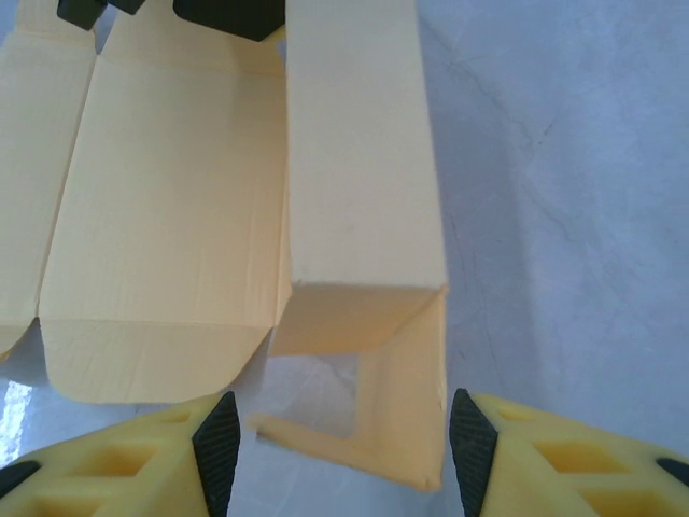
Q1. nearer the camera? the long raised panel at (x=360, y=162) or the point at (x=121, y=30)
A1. The long raised panel at (x=360, y=162) is nearer.

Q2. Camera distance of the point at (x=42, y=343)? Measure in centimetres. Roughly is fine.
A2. The camera is 18 centimetres from the point at (x=42, y=343).

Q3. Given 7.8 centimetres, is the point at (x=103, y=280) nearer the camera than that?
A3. No.

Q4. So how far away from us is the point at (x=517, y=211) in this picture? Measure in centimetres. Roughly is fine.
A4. 23 centimetres or so.

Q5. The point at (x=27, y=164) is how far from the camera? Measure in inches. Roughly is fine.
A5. Somewhere near 8 inches.

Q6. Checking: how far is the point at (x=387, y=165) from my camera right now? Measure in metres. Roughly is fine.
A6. Close to 0.11 metres.

